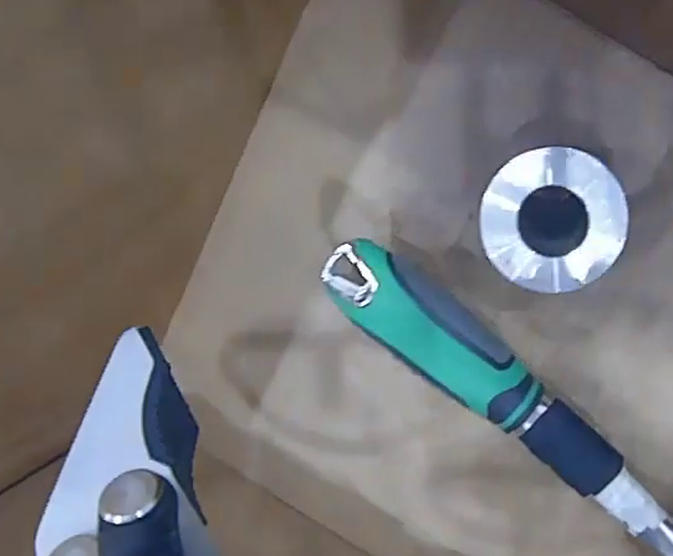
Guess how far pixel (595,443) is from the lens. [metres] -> It's roughly 0.195 m from the lens.
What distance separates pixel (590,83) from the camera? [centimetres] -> Close to 18.5 cm.
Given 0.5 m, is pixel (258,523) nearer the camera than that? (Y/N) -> Y
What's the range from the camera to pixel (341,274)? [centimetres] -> 21.6 cm, roughly.
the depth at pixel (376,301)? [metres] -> That's 0.207 m.
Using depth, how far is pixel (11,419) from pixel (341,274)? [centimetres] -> I get 10.8 cm.
